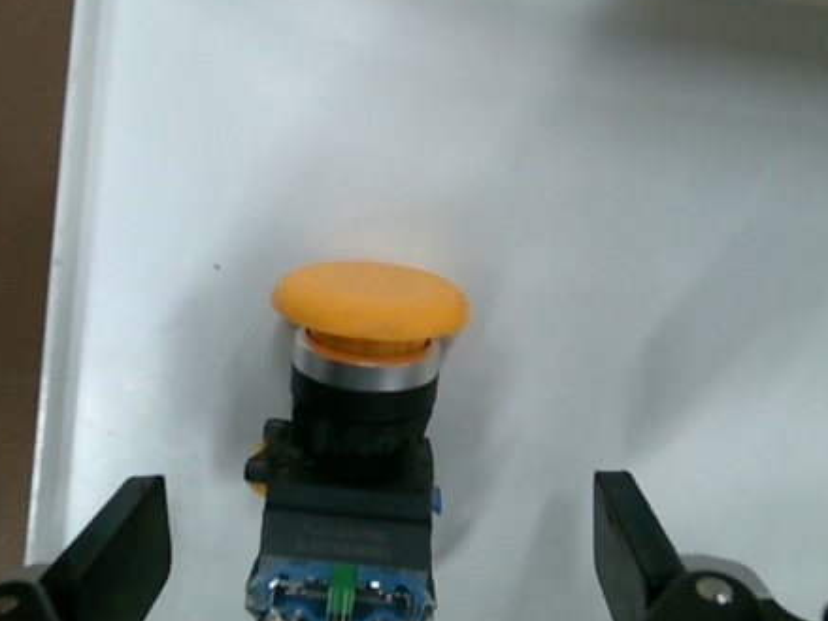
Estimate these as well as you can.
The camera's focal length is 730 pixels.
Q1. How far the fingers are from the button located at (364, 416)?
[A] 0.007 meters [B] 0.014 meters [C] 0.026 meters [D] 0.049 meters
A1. C

